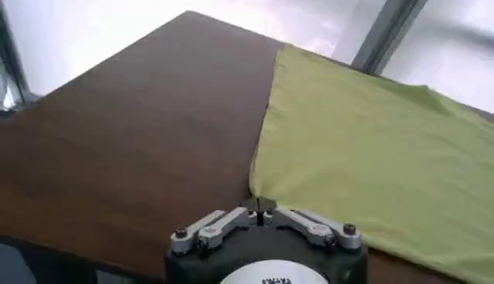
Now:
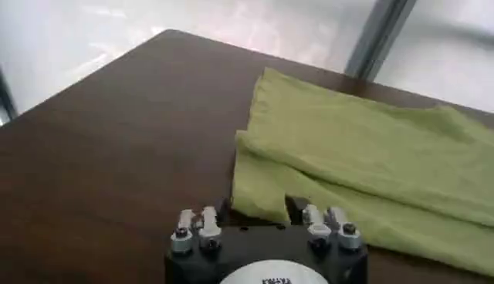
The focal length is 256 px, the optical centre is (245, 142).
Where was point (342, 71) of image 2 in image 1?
[349, 65]
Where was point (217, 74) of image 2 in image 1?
[236, 58]
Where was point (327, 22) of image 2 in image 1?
[339, 16]
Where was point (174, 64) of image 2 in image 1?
[196, 46]
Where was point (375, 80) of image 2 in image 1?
[380, 76]
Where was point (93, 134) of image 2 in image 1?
[133, 104]
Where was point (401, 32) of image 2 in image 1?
[409, 30]
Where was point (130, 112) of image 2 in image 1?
[163, 87]
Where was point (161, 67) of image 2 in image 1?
[185, 48]
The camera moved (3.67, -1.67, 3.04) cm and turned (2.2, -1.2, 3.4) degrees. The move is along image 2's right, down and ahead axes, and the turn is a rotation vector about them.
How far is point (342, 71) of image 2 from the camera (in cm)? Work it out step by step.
Match in image 1: (349, 65)
Lens distortion: small
Without the rotation = (349, 65) rotated by (-2.2, 1.2, -3.4) degrees = (350, 69)
Disparity in x = 350 - 342 = 8 px, too small to triangulate
Depth: about 79.5 cm
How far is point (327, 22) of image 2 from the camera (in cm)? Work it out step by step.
Match in image 1: (339, 16)
Lens distortion: small
Without the rotation = (339, 16) rotated by (-2.2, 1.2, -3.4) degrees = (336, 22)
Disparity in x = 336 - 327 = 9 px, too small to triangulate
Depth: about 72.3 cm
